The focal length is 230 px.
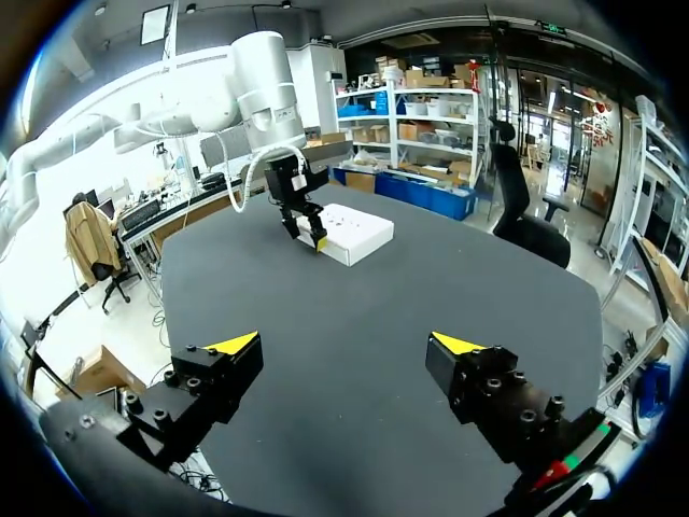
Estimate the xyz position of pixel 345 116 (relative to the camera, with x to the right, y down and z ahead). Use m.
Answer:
(-0.031, -2.348, 3.225)

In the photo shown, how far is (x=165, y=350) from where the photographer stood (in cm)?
106.7

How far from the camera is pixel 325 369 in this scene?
25.9 centimetres

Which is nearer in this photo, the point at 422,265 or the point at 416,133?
the point at 422,265

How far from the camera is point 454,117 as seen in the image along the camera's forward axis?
2.00 m

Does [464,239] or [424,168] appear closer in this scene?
[464,239]

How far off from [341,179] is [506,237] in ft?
7.43

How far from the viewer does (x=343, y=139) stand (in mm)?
2517

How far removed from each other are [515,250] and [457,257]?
0.17 metres

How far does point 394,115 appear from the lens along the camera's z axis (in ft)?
8.29

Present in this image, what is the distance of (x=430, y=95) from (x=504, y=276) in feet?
9.59

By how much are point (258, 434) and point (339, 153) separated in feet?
8.80

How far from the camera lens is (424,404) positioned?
8.13 inches

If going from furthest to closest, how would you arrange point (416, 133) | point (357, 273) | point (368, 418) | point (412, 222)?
1. point (416, 133)
2. point (412, 222)
3. point (357, 273)
4. point (368, 418)

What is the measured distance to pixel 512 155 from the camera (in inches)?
43.02

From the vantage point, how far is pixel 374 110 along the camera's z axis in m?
2.88

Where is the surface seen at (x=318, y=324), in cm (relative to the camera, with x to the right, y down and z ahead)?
(-4.2, 9.6, 32.1)

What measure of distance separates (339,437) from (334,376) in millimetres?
80

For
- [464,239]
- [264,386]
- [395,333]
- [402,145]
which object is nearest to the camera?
[264,386]

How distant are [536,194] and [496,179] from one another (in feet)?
6.05

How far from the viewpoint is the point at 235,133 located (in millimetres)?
2599

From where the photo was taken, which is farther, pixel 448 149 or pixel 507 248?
pixel 448 149

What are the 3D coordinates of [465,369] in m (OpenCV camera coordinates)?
(0.044, 0.041, 0.069)
